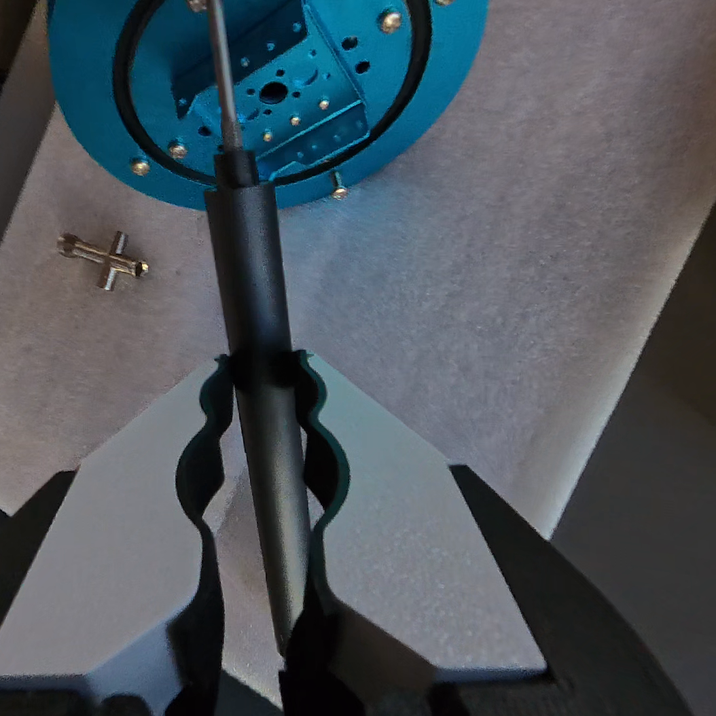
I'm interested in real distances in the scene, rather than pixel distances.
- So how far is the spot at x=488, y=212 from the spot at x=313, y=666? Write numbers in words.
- One hundred sixty-six millimetres.
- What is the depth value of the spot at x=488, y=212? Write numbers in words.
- Two hundred five millimetres.
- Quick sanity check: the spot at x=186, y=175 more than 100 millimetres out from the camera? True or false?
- True.
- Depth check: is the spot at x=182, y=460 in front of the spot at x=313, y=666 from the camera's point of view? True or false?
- True.
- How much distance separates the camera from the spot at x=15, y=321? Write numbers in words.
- Two hundred forty-nine millimetres.
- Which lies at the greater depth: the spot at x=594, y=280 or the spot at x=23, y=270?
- The spot at x=23, y=270.
